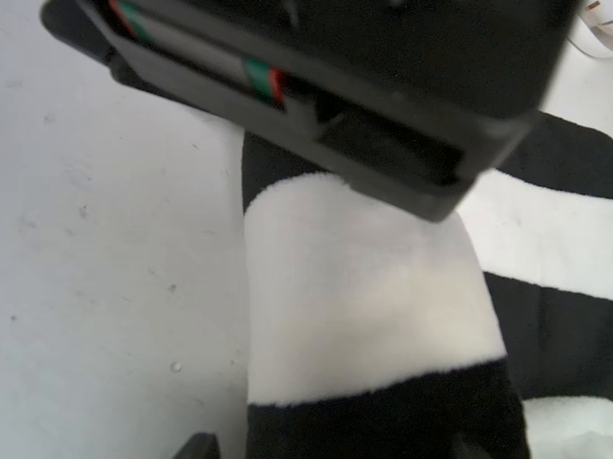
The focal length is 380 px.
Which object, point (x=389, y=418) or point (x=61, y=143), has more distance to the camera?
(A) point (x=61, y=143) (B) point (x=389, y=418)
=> (A) point (x=61, y=143)
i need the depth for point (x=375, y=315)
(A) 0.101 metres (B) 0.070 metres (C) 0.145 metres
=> (A) 0.101 metres
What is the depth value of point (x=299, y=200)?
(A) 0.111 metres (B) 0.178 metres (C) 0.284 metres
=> (A) 0.111 metres
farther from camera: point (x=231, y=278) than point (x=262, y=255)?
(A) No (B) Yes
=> (B) Yes
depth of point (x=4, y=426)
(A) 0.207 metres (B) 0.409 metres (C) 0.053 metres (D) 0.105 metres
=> (D) 0.105 metres
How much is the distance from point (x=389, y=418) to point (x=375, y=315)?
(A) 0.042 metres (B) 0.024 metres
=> (B) 0.024 metres
